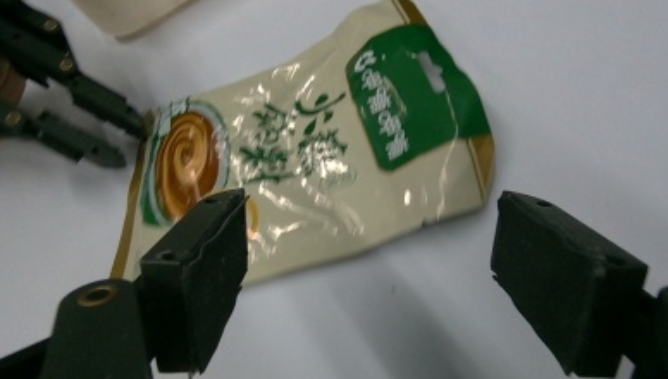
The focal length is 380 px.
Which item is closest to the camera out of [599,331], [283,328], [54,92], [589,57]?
[599,331]

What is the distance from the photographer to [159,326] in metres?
0.066

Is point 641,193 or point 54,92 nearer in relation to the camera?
point 641,193

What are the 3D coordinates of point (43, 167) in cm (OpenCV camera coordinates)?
(-18.1, -1.3, 23.2)

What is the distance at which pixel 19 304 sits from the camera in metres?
0.183

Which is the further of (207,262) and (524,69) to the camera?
(524,69)

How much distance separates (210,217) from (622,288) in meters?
0.078

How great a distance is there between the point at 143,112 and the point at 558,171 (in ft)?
0.756

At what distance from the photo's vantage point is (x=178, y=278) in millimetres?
64

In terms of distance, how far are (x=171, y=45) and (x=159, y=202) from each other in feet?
0.488

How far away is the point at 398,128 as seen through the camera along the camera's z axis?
0.162 metres

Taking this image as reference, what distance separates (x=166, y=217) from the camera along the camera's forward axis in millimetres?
167

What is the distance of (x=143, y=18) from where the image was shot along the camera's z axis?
27.1 cm

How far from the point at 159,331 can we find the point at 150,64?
0.244 m

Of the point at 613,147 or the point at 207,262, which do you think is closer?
the point at 207,262

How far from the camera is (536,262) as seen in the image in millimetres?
78

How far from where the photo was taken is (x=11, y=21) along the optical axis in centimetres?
18.8

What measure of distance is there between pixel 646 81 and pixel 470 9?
0.094 m

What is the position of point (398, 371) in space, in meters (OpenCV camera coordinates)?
(0.022, 0.062, 0.128)

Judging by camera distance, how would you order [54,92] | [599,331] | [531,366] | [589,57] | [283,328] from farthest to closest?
[54,92] > [589,57] > [283,328] > [531,366] > [599,331]

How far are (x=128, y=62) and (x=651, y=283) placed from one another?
0.317m

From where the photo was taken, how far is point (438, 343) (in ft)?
0.426

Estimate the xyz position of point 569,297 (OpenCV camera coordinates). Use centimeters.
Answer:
(4.3, 2.0, 6.9)
